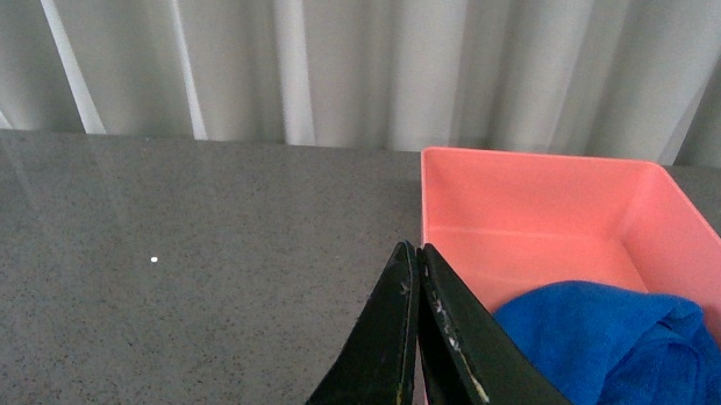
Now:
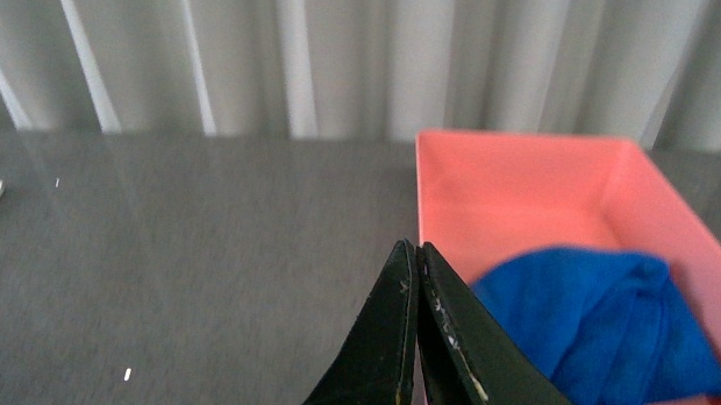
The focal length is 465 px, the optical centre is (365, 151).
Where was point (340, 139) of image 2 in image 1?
[338, 148]
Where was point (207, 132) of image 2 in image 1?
[197, 136]
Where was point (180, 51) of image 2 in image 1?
[169, 51]
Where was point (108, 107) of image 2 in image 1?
[92, 109]
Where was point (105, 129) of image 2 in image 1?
[88, 131]
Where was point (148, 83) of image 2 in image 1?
[134, 84]
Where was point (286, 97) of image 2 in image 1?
[282, 102]
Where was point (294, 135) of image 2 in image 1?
[290, 142]
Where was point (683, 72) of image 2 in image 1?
[709, 87]
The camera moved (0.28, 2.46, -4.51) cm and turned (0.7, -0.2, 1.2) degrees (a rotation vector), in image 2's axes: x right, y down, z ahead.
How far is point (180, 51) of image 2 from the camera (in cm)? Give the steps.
In image 1: (169, 51)
Lens distortion: small
Corrected for the turn = (169, 51) rotated by (-0.7, 0.2, -1.2) degrees = (169, 61)
Parallax in x = 169 - 180 = -11 px
Pixels from centre = 169 - 365 = -196 px
Depth = (focal length * move right - pixels from centre * move ahead) / parallax = (465 * 0.28 - (-196) * (-4.51)) / (-11) = (130.2 - 883.96) / (-11) = -753.76 / (-11) = 68.5 cm
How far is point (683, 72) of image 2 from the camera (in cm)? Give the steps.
In image 1: (709, 87)
Lens distortion: small
Corrected for the turn = (709, 87) rotated by (-0.7, 0.2, -1.2) degrees = (710, 85)
Parallax in x = 710 - 683 = 27 px
Pixels from centre = 710 - 365 = 345 px
Depth = (focal length * move right - pixels from centre * move ahead) / parallax = (465 * 0.28 - 345 * (-4.51)) / 27 = (130.2 - (-1555.95)) / 27 = 1686.15 / 27 = 62.5 cm
